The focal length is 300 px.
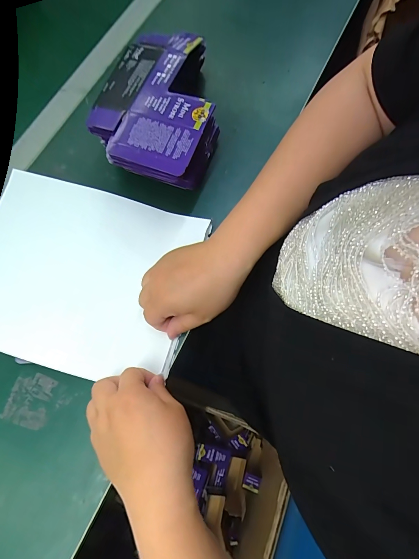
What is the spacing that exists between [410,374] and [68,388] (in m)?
0.316

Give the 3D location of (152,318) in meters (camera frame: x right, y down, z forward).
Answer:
(-0.060, 0.041, 0.314)

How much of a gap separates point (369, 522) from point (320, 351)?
87mm

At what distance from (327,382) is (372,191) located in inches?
4.99

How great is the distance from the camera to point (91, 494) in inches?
11.60

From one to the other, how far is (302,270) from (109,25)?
54.7cm

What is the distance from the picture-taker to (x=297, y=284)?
0.223 meters

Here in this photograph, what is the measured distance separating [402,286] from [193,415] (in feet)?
2.676

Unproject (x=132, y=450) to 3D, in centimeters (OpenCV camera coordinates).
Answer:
(-6.1, 13.4, 23.5)

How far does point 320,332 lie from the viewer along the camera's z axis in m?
0.196

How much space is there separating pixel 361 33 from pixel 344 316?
2.076 ft

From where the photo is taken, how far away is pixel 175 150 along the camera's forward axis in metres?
0.324

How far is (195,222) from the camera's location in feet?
1.248

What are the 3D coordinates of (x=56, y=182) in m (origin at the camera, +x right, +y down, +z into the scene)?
(-0.197, -0.124, 0.385)

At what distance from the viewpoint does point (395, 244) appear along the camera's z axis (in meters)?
0.192

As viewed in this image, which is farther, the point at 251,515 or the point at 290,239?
the point at 251,515

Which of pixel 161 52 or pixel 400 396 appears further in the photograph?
pixel 161 52

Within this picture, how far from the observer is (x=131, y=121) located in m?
0.338

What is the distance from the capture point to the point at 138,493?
227 mm

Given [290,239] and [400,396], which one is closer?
[400,396]

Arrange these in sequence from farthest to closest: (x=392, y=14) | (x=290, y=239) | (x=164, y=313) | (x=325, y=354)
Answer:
(x=392, y=14), (x=164, y=313), (x=290, y=239), (x=325, y=354)

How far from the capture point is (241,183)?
1.300 ft

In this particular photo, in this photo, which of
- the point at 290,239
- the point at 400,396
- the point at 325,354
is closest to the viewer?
the point at 400,396
